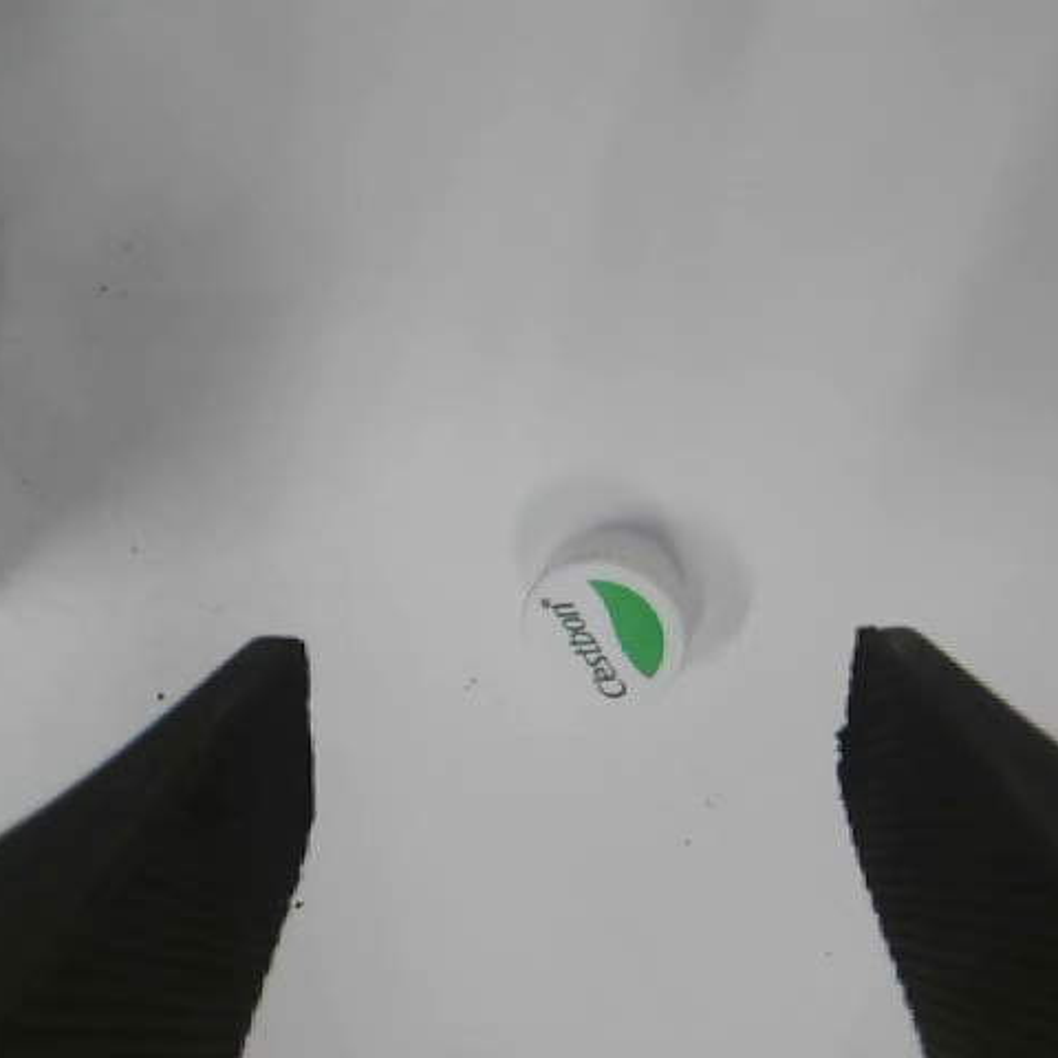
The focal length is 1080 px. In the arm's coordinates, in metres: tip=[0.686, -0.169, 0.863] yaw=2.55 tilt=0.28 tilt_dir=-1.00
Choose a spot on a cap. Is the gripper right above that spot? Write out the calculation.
Cap: at (607, 624)
Spot straight below the gripper: (687, 485)
Error right in the image: about -0.014 m
Error up in the image: about -0.029 m
Image right, in the arm's axes = (cos(yaw), sin(yaw)) = (cos(2.55), sin(2.55)) = (-0.830, 0.558)
Image up, in the arm's axes = (-sin(yaw), cos(yaw)) = (-0.558, -0.830)
Move = error right * image right + error up * image up = -0.014 * (-0.830, 0.558) + (-0.029) * (-0.558, -0.830) = (0.028, 0.016) m
Target = tip + move = (0.686, -0.169) + (0.028, 0.016) = (0.714, -0.153) m
Distance to move = sqrt(0.028^2 + 0.016^2) = 0.032 m
Lined up (within 0.02 m)? 0.032 >= 0.02, so no
